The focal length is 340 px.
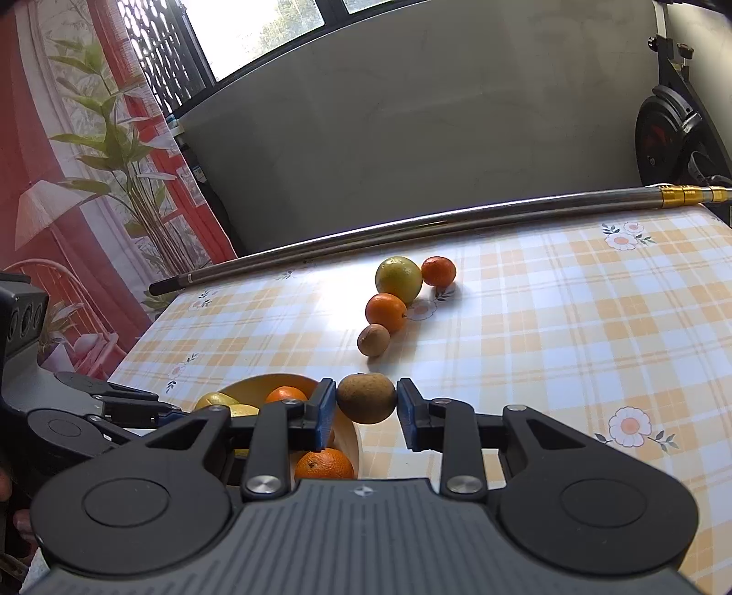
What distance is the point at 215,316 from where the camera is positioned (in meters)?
0.485

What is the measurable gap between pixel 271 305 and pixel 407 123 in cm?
110.7

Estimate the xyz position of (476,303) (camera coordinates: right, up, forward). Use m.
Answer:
(0.106, -0.001, 0.308)

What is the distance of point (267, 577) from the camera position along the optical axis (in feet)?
0.113

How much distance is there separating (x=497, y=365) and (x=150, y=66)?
2363 mm

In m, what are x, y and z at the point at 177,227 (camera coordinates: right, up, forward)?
(-0.571, 0.233, 0.926)

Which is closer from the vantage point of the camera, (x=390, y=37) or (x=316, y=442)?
(x=316, y=442)

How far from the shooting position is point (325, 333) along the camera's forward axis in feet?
1.161

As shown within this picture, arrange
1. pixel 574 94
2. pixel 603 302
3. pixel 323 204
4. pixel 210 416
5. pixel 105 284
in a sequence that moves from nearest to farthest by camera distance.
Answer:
pixel 210 416 < pixel 603 302 < pixel 105 284 < pixel 574 94 < pixel 323 204

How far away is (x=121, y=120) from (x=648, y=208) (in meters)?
1.223

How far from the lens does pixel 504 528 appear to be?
44 millimetres

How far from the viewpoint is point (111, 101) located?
0.668 metres

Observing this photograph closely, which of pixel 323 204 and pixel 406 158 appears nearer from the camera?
pixel 406 158

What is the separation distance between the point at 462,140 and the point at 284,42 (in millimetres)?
951

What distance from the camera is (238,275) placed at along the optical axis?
577 millimetres

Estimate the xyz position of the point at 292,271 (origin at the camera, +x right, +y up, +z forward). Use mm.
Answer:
(-107, 47, 507)

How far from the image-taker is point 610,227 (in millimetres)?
316

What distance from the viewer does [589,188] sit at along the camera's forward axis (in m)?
1.151

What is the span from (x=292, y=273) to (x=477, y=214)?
0.276 m

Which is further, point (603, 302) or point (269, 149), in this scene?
point (269, 149)

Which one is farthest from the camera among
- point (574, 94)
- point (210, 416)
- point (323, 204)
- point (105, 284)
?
point (323, 204)

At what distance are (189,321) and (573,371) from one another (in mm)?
524

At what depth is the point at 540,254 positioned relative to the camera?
328 mm
